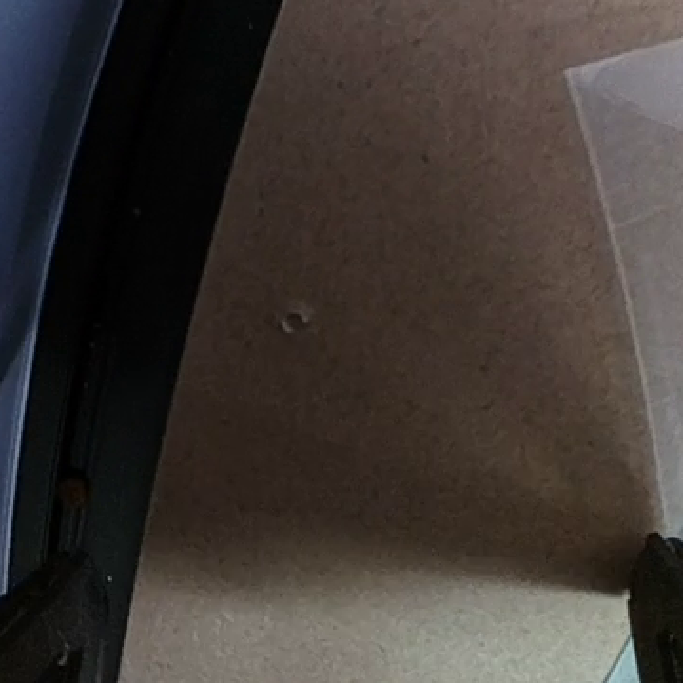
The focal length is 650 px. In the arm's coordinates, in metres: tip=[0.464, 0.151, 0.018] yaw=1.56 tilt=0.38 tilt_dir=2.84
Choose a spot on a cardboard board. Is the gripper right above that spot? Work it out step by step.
Cardboard board: pixel (406, 495)
Spot straight below the gripper: (370, 592)
Error right in the image ≈ 0.006 m
Error up in the image ≈ 0.018 m
Image right, in the arm's axes = (cos(yaw), sin(yaw)) = (cos(1.56), sin(1.56)) = (0.011, 1.000)
Image up, in the arm's axes = (-sin(yaw), cos(yaw)) = (-1.000, 0.011)
Move = error right × image right + error up × image up = 0.006 × (0.011, 1.000) + 0.018 × (-1.000, 0.011) = (-0.018, 0.006) m
Goal = tip + move = (0.464, 0.151) + (-0.018, 0.006) = (0.446, 0.157) m
Distance to move = √((-0.018)² + 0.006²) = 0.019 m
Lined up (within 0.02 m)? 0.019 < 0.02, so yes
